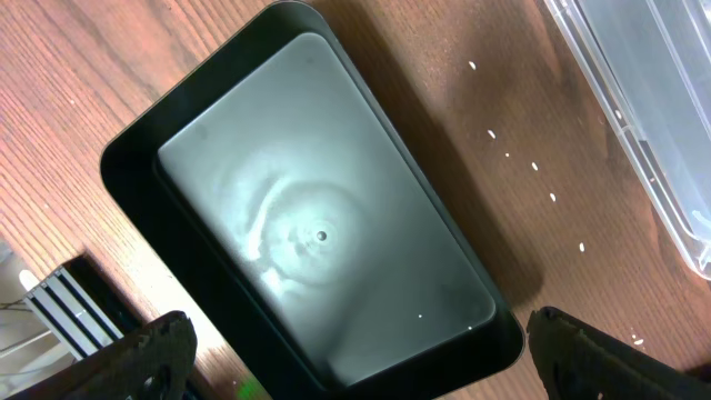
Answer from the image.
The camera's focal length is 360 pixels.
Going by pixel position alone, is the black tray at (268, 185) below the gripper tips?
No.
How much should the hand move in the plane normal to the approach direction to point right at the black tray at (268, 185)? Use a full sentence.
To center the black tray at (268, 185) on the tool axis, the gripper moves 6.7 centimetres left and 3.6 centimetres down.
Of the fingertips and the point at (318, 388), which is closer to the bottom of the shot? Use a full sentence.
The point at (318, 388) is closer to the bottom edge than the fingertips.
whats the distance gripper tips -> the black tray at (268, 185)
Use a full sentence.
Distance from the claw tips to the black tray at (268, 185) is estimated at 19.3 centimetres.
